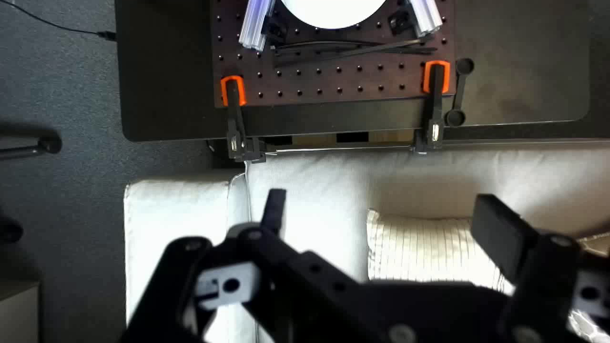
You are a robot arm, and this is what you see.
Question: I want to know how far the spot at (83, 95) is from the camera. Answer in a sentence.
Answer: From the lens, the spot at (83, 95) is about 55.1 in away.

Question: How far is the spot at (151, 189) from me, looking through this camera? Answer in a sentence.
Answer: The spot at (151, 189) appears at a camera distance of 31.2 in.

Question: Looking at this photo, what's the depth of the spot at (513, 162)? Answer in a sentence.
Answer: The estimated depth of the spot at (513, 162) from the camera is 28.7 in.

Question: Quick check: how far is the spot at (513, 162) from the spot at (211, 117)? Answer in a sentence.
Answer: As the crow flies, the spot at (513, 162) to the spot at (211, 117) is 24.1 in.

